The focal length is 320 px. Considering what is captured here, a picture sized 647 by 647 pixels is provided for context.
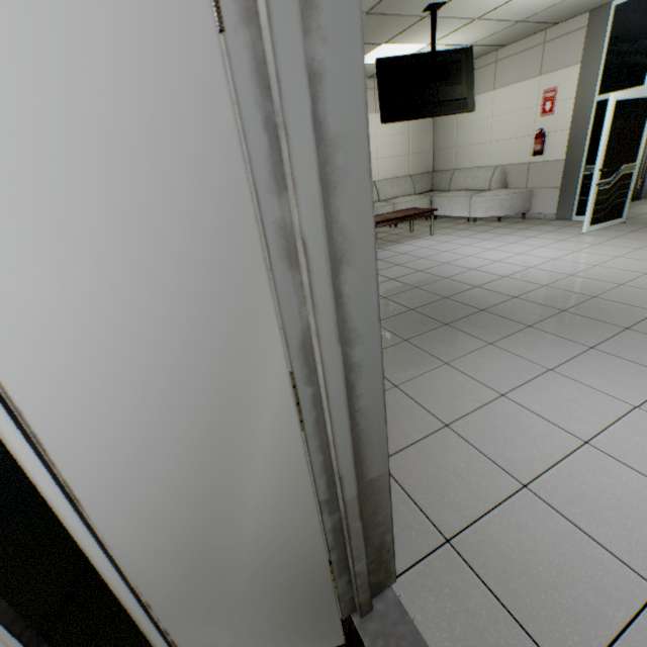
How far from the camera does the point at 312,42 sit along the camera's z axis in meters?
0.54

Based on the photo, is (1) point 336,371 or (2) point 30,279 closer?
(2) point 30,279

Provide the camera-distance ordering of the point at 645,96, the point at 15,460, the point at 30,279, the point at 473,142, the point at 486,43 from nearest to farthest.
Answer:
the point at 30,279, the point at 15,460, the point at 645,96, the point at 486,43, the point at 473,142

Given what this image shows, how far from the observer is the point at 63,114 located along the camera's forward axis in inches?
17.0

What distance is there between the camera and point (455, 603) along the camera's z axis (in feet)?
3.95

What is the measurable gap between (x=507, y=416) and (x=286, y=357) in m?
1.86

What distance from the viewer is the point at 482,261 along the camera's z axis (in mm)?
4812

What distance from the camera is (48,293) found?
512 mm

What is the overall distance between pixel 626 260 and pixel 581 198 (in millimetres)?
2828

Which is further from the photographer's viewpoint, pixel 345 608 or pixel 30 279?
pixel 345 608

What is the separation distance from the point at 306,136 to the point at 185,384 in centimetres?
50

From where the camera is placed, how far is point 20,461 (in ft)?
1.97

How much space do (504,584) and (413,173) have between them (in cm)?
932

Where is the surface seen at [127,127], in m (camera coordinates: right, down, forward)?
(-0.27, -0.27, 0.45)

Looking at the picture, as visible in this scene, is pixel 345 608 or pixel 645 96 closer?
pixel 345 608

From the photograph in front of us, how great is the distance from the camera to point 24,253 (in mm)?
484

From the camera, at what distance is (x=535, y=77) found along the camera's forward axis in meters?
6.24

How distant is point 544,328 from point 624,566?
6.69ft

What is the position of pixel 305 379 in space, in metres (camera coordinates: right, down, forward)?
(-0.04, 0.13, 0.76)

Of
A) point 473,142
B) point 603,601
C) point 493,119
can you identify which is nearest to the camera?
point 603,601

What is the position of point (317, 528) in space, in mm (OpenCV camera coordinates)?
(-15, 547, 864)

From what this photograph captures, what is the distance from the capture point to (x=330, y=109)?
59 cm

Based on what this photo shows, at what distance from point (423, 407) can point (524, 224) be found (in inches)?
243
